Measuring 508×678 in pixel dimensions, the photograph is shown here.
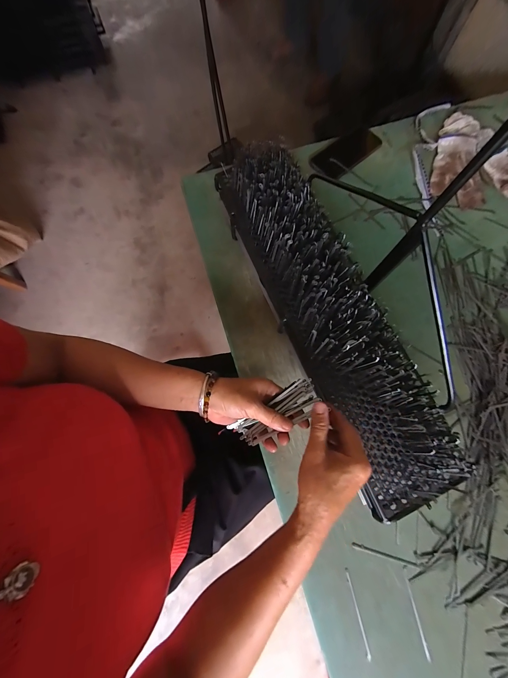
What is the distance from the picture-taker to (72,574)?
0.186m

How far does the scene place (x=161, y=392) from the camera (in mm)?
322

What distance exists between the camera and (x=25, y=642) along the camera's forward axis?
0.482 feet

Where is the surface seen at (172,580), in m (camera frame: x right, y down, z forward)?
(-0.121, 0.359, 0.378)

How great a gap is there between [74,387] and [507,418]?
0.655 meters

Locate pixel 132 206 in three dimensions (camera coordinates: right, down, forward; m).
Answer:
(-0.617, -0.671, 1.290)

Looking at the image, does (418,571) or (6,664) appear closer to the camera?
(6,664)

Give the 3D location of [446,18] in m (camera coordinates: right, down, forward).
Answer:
(0.677, -1.128, 0.893)

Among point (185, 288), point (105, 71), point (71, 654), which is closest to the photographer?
point (71, 654)

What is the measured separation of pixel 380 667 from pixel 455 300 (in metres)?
0.601

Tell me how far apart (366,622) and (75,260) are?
1.604m

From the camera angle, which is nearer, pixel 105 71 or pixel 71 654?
pixel 71 654

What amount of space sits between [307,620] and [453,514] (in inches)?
33.51

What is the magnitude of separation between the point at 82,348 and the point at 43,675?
0.280 metres

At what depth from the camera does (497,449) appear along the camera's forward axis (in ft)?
1.385

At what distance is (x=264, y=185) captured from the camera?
1.327 ft

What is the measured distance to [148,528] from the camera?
0.259 metres

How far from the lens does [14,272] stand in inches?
47.55

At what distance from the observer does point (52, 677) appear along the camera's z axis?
0.146m

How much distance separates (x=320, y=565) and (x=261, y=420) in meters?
0.284

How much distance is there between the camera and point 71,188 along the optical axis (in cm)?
134.9

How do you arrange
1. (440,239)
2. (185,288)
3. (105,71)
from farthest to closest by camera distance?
(105,71)
(185,288)
(440,239)

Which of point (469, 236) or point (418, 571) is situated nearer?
point (418, 571)
